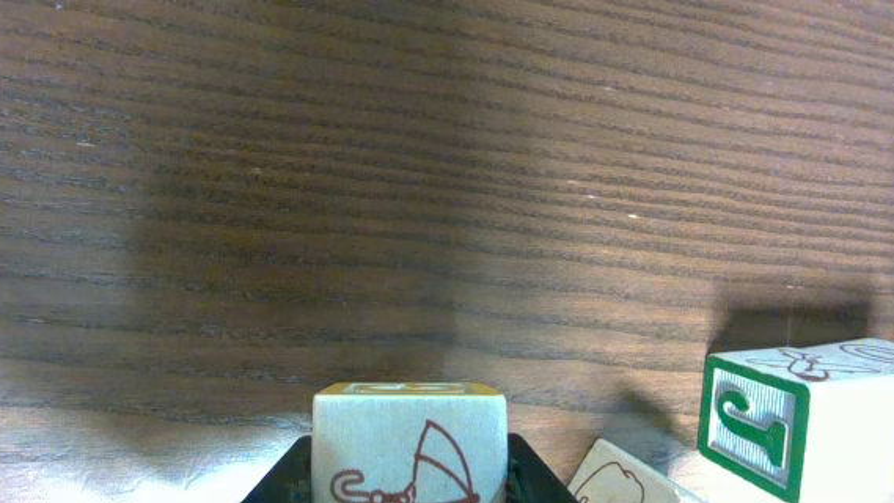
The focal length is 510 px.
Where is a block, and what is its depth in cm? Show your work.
Position in the image: (407, 437)
Endpoints: (311, 474), (505, 474)
Size in the image = 505 - 311 = 194 px
Real size ≈ 3.0 cm
Depth = focal length * real size / size in the image = 510 * 3.0 / 194 = 7.9 cm
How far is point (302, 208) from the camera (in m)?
0.106
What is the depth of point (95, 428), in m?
0.101
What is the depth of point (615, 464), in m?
0.124
